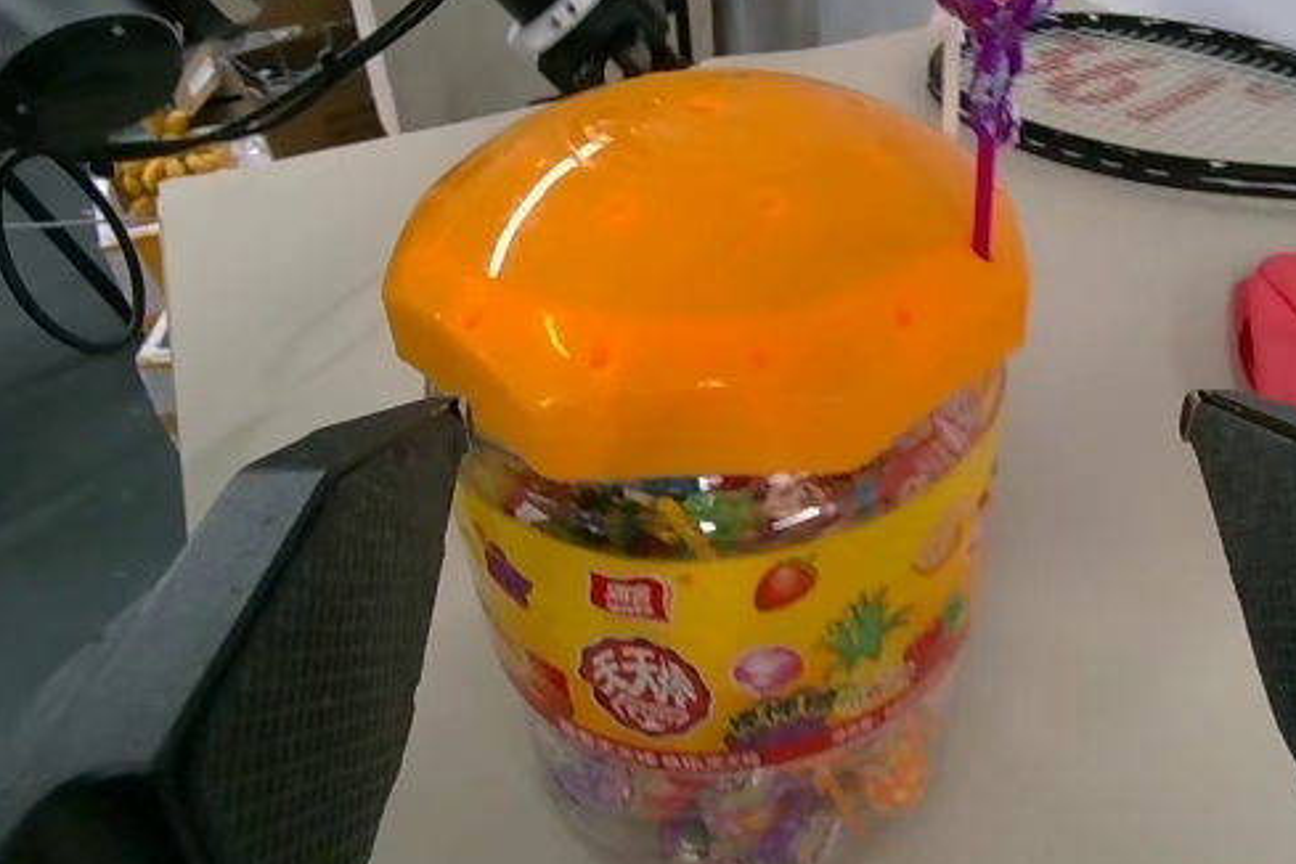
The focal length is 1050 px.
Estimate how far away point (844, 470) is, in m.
0.200
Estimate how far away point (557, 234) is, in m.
0.205
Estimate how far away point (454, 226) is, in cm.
21.8
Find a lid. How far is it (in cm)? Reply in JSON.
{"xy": [703, 269], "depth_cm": 19.6}
